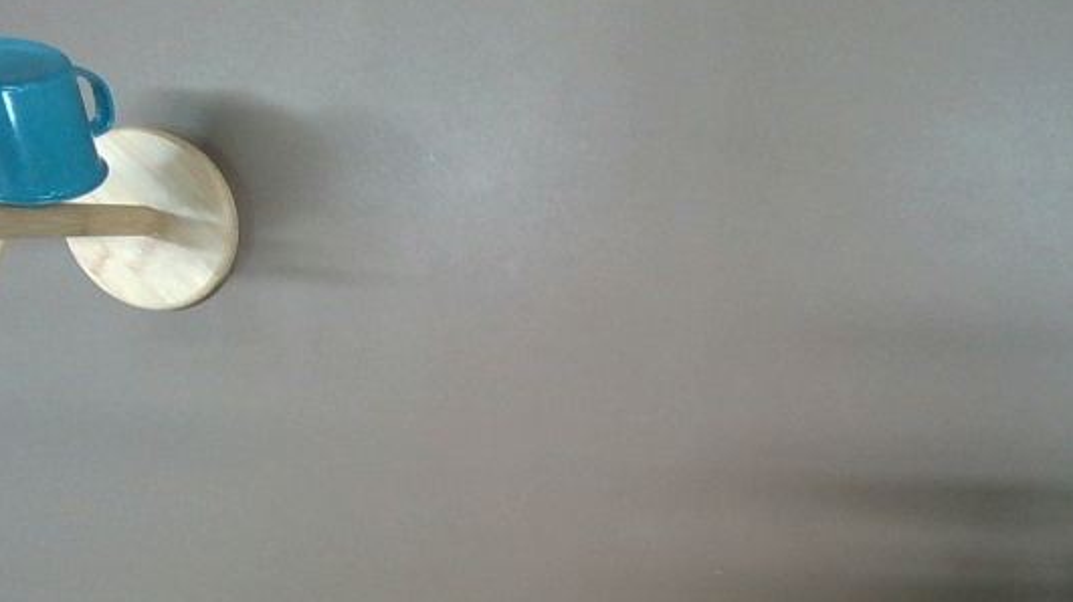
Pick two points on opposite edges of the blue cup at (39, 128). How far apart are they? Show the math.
True size: about 8.8 cm
Endpoints: (39, 43), (39, 203)
Size in the image = 203 - 43 = 160 px
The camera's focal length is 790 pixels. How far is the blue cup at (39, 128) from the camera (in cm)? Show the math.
Distance = focal length * true size / size in the image = 790 * 8.8 / 160 = 43.5 cm
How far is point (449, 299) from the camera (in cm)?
58.1
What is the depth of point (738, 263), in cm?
56.2
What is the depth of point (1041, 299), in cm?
55.4
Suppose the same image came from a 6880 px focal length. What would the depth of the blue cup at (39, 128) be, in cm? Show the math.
Distance = focal length * true size / size in the image = 6880 * 8.8 / 160 = 378.4 cm
